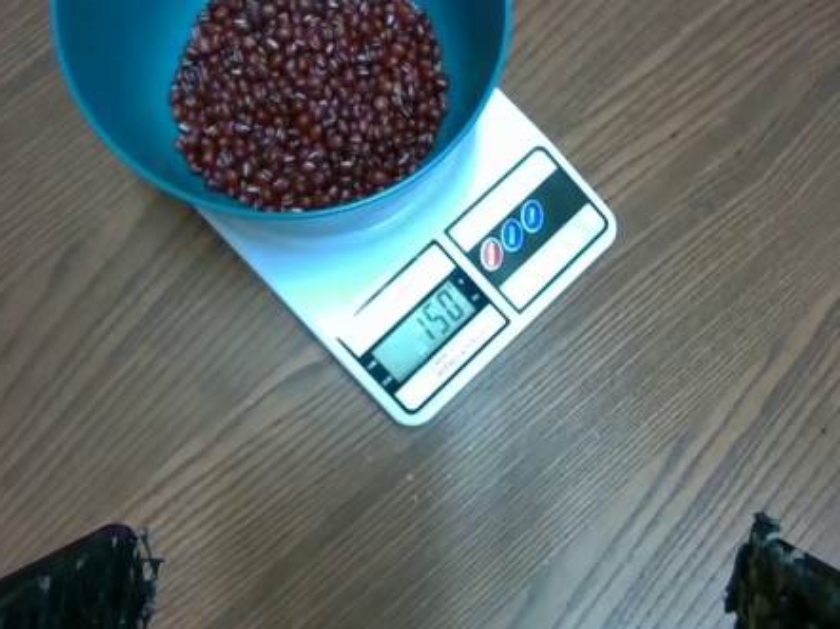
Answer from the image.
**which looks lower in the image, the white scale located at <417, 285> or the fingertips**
The fingertips are lower in the image.

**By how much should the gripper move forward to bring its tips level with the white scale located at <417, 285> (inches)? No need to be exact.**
Roughly 8 inches.

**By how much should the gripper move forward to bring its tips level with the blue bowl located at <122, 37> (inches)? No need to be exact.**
Roughly 8 inches.

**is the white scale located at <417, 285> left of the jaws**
yes

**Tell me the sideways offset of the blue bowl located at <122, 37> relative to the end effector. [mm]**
From here, 132 millimeters left.

